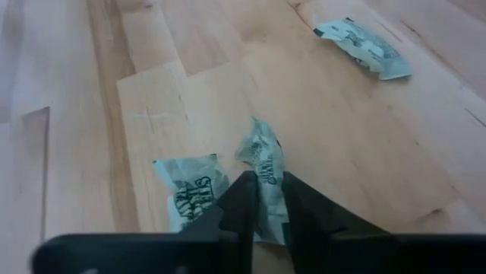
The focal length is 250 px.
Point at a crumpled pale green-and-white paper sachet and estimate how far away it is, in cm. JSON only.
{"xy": [262, 155], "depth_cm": 10.7}
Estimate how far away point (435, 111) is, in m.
0.121
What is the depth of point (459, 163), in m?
0.107
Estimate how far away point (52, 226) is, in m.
0.114
